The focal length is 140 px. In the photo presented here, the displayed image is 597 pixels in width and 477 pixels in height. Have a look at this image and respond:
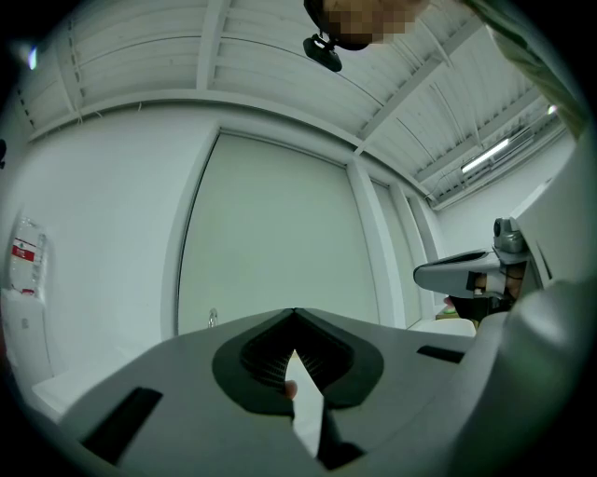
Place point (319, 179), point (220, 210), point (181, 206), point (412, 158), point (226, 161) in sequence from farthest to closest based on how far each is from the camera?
point (412, 158)
point (319, 179)
point (226, 161)
point (220, 210)
point (181, 206)

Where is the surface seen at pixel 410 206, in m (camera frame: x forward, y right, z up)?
(2.327, 2.340, 0.662)

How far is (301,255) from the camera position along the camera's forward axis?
97.5 centimetres

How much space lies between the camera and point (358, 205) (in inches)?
57.55

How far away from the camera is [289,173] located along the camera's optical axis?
1.22 m

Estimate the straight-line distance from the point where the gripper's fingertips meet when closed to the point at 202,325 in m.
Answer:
0.80

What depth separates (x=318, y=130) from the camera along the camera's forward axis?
1430 millimetres

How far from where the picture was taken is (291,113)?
43.08 inches

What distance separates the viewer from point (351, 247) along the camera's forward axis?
3.939ft

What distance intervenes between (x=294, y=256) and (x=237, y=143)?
1.18 m

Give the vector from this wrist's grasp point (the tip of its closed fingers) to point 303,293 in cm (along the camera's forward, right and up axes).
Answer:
(77.3, 4.9, -30.1)

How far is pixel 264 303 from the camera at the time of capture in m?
0.77

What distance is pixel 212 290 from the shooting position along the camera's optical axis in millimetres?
682

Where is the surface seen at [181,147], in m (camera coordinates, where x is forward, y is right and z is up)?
(0.719, -0.796, 0.644)

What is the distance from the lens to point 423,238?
2071 millimetres

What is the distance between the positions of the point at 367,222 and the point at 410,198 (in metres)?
1.99

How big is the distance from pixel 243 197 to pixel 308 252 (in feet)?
2.03

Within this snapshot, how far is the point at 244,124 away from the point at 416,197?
122.93 inches

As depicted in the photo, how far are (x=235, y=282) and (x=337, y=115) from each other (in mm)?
1894

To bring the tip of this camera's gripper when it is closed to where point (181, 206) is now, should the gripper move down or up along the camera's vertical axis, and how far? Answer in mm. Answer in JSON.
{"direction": "up", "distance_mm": 237}

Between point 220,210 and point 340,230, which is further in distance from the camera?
point 340,230

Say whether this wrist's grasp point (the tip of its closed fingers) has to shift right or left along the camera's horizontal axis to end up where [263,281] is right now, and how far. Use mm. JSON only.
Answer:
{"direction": "left", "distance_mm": 196}

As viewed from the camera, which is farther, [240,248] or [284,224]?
[284,224]

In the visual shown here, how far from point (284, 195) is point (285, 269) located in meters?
0.60

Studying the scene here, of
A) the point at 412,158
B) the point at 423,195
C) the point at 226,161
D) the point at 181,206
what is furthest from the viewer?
the point at 423,195

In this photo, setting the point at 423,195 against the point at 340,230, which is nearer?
the point at 340,230

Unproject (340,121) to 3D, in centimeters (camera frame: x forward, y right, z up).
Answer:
(130.3, 53.3, 136.5)
